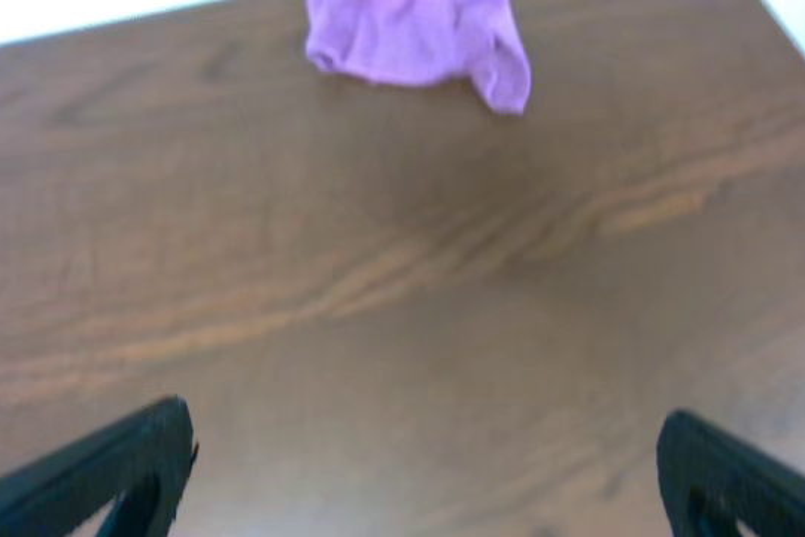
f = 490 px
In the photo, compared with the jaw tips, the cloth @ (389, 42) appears higher.
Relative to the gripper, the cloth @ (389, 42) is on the left.
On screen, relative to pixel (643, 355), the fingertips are lower.
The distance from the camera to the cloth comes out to 44.6 centimetres.
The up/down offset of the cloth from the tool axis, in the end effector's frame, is 7.4 centimetres up.
